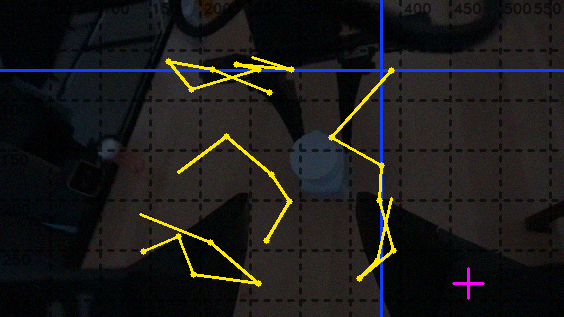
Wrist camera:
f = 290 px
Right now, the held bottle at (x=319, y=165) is 11.2 centimeters from the gripper tips.
